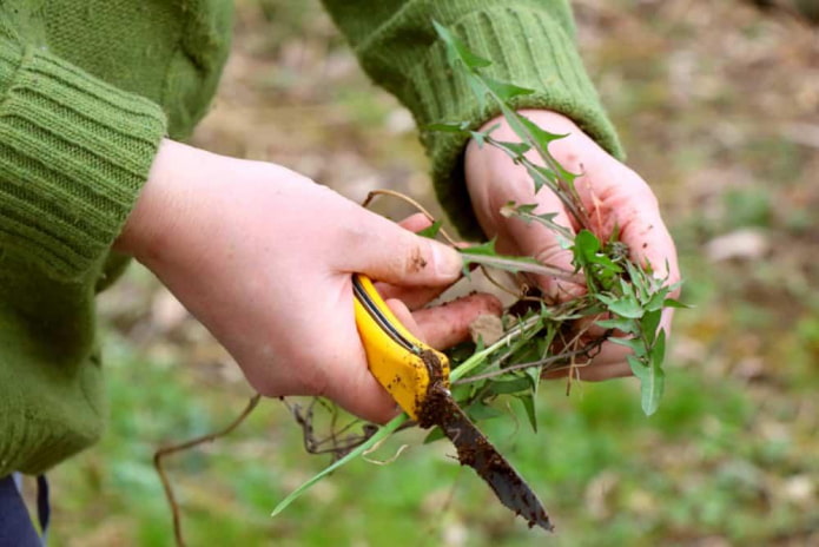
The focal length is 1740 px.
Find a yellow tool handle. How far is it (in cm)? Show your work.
Position in the image: (395, 350)
Endpoints: (352, 276), (424, 400)
Apparent size = sqrt((424 - 352)^2 + (400 - 276)^2) = 143 px
True size: about 5.9 cm
Depth = focal length * true size / apparent size = 1740 * 5.9 / 143 = 71.8 cm
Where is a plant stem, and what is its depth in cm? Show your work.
Position in the image: (343, 461)
Endpoints: (270, 515), (408, 416)
Apparent size = sqrt((408 - 270)^2 + (515 - 416)^2) = 170 px
True size: about 7.2 cm
Depth = focal length * true size / apparent size = 1740 * 7.2 / 170 = 73.7 cm
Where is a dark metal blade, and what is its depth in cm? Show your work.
Position in the image: (484, 459)
Endpoints: (428, 391), (549, 531)
Apparent size = sqrt((549 - 428)^2 + (531 - 391)^2) = 185 px
True size: about 7.7 cm
Depth = focal length * true size / apparent size = 1740 * 7.7 / 185 = 72.4 cm
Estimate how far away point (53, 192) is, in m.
0.68
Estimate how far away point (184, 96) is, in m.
0.81
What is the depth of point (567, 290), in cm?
78.5
